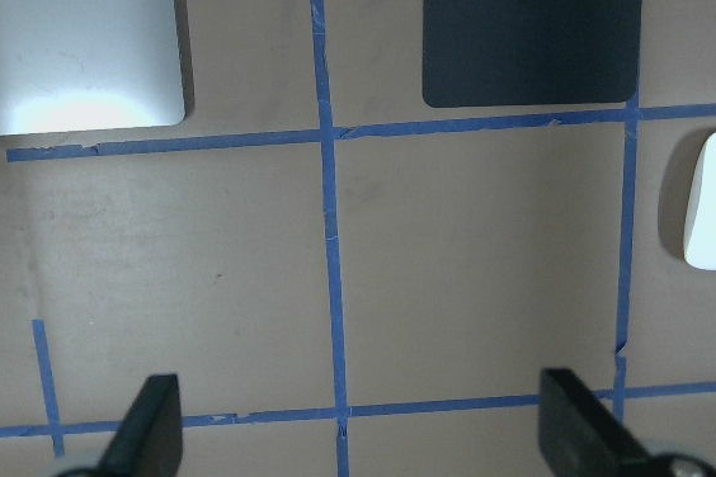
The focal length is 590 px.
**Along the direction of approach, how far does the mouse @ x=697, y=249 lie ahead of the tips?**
30.4 cm.

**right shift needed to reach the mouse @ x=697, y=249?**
Yep.

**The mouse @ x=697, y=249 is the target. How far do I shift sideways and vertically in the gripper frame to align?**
Right 29.2 cm / down 3.7 cm.

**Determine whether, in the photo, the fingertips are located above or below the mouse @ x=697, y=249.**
Below.

